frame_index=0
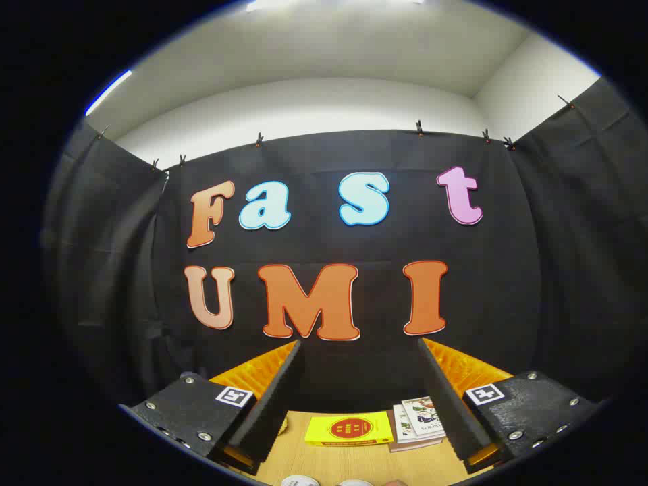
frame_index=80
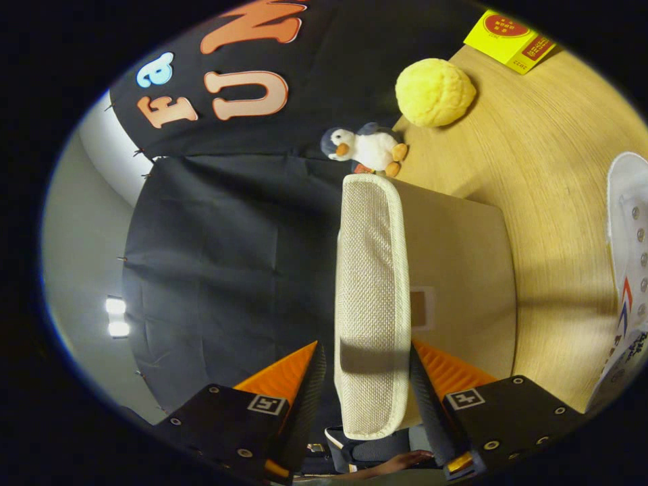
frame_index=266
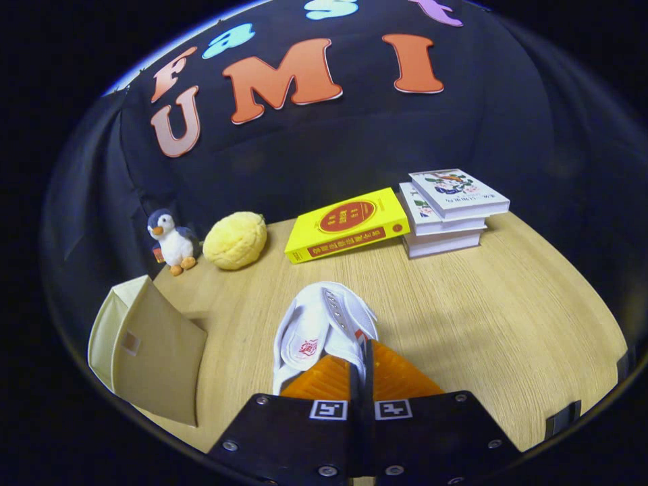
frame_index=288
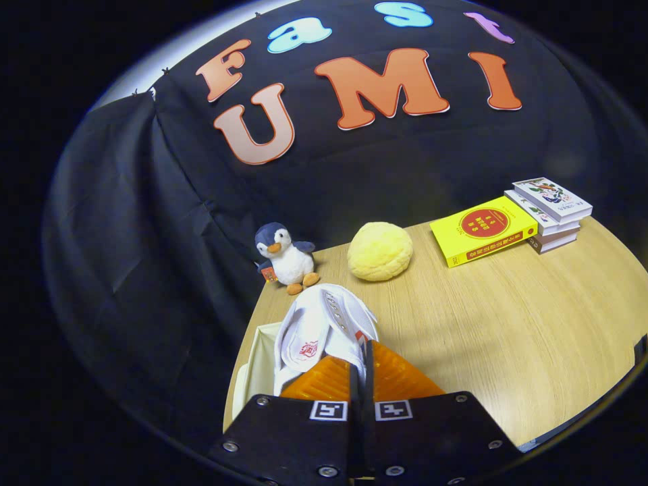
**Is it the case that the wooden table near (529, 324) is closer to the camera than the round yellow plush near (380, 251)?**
yes

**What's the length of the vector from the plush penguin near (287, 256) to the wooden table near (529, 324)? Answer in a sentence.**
The plush penguin near (287, 256) and the wooden table near (529, 324) are 60.1 centimetres apart.

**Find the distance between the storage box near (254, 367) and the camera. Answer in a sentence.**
The range from the camera to the storage box near (254, 367) is 26.6 centimetres.

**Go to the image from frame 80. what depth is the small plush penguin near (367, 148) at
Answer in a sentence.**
The z-distance from the camera to the small plush penguin near (367, 148) is 50.2 centimetres.

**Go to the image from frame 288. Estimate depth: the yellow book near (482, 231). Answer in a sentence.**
The picture puts the yellow book near (482, 231) at a depth of 44.8 centimetres.

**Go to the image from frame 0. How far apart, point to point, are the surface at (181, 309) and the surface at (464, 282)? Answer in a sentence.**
The estimated distance from the surface at (464, 282) to the surface at (181, 309) is 124.6 centimetres.

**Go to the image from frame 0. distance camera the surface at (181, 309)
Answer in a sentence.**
Measured from the camera, the surface at (181, 309) is 86.3 centimetres away.

